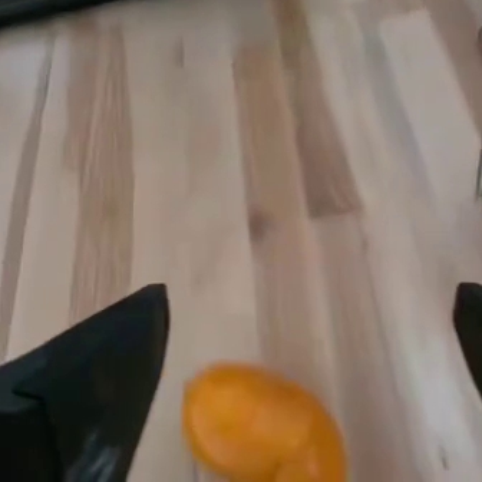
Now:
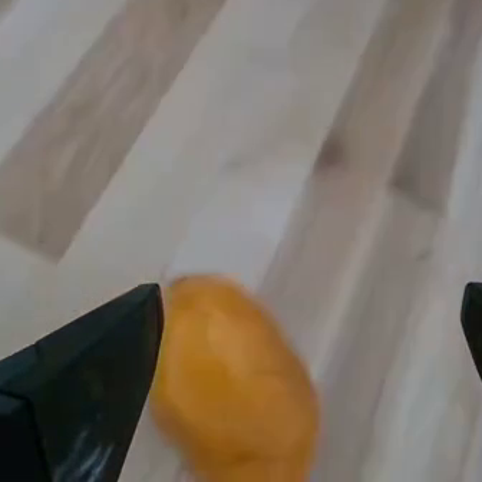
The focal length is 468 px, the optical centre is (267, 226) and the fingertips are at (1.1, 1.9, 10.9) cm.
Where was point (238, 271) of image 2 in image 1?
[228, 352]
